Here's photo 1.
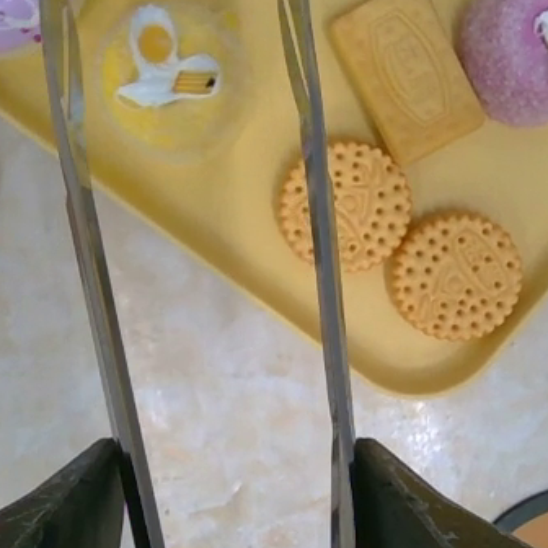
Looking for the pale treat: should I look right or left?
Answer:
Left.
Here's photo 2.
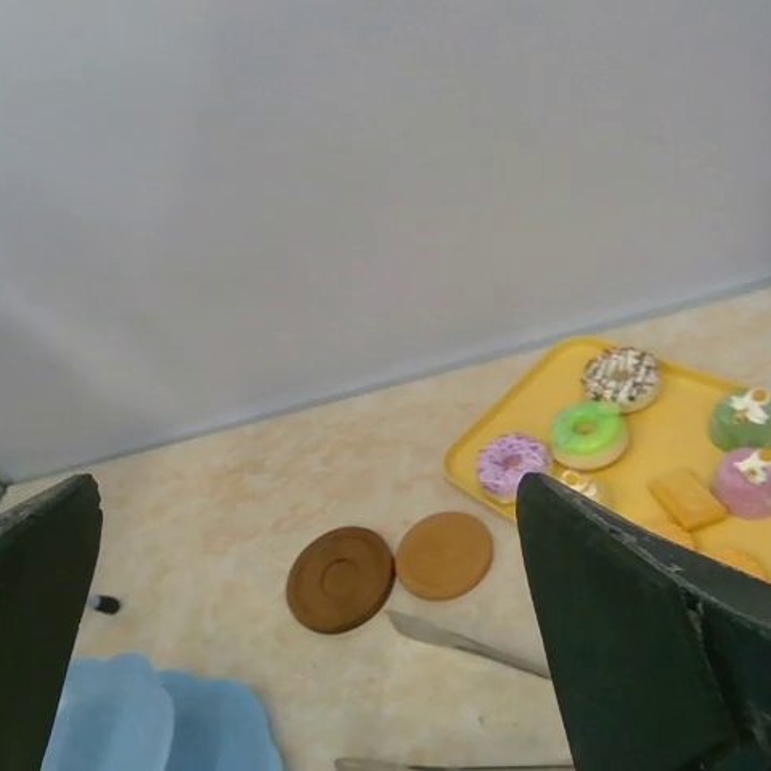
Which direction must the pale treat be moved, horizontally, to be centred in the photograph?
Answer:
Left.
